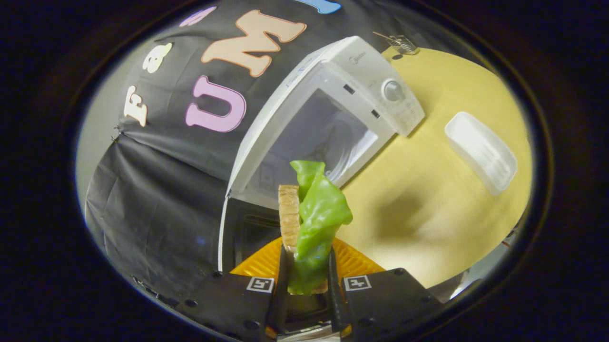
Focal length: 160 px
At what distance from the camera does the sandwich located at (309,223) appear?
4.1in
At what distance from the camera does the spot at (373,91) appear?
7.1in
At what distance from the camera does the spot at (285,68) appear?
17.8in
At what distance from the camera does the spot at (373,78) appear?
6.4in
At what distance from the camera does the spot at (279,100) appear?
8.0in
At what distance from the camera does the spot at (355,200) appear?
13.4in
